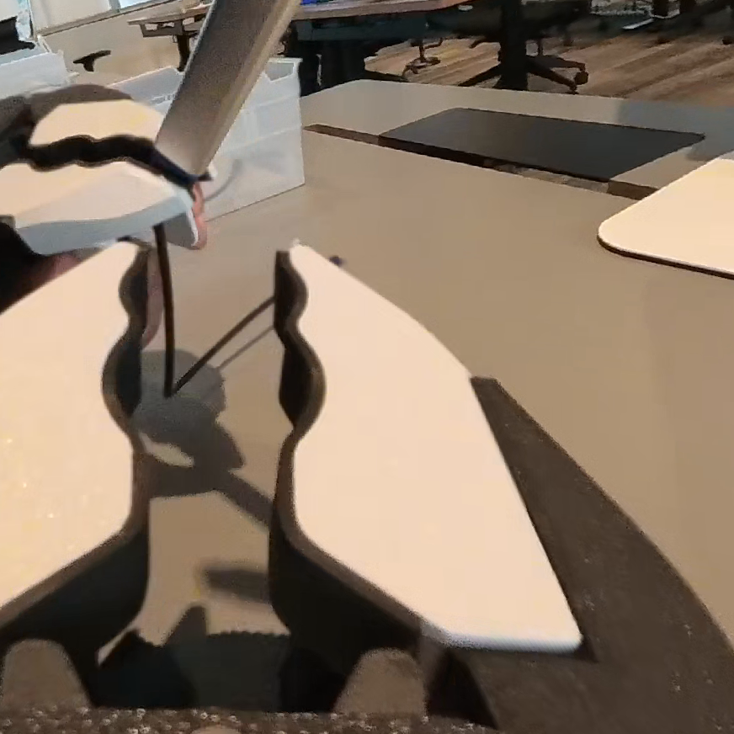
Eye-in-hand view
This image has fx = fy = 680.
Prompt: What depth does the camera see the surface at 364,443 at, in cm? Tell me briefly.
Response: The camera is separated from the surface at 364,443 by 8.8 cm.

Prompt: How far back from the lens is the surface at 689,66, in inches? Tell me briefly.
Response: Seen from the camera, the surface at 689,66 lies at a depth of 144.0 in.

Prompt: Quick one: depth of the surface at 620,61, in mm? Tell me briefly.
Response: The surface at 620,61 has a depth from the camera of 4009 mm.

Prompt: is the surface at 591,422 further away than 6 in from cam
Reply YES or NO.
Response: YES

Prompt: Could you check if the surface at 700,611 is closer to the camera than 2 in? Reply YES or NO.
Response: NO

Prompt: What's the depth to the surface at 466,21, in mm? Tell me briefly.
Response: From the lens, the surface at 466,21 is about 2573 mm away.

